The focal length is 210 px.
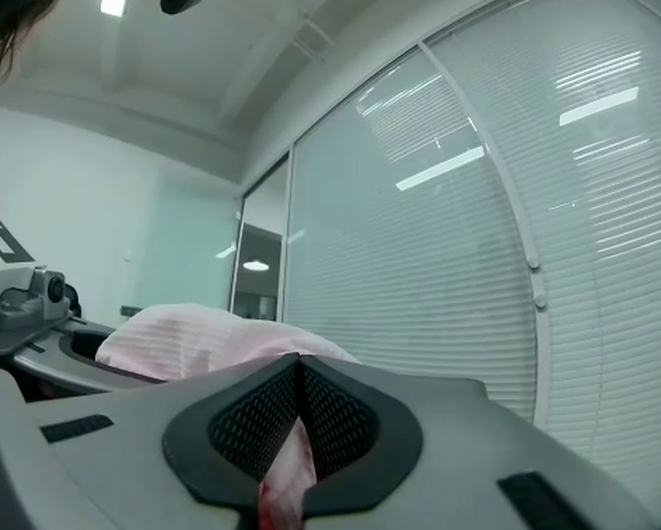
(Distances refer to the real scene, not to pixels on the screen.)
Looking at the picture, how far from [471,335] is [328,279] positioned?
58.3 cm

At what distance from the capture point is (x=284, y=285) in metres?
1.145

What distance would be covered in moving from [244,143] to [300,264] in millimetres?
1965

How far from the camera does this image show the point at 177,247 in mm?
1483

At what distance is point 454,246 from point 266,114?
2.316m

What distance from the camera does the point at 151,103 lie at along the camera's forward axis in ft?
4.668

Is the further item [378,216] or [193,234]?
[193,234]

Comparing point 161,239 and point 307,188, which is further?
point 161,239

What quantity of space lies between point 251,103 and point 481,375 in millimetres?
2755

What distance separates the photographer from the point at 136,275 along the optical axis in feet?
4.046

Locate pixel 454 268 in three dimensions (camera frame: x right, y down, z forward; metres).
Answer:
(0.371, 0.014, 0.602)

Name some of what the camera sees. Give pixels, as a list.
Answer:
- garment (207, 345)

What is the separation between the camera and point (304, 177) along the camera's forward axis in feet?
3.946

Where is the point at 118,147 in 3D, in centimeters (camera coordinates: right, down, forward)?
(-187.4, -103.3, 115.8)

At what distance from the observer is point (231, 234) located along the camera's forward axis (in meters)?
1.830

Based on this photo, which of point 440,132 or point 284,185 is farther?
point 284,185

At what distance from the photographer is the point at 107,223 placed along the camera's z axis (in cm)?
109.3

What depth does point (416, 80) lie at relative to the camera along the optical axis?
0.746 metres
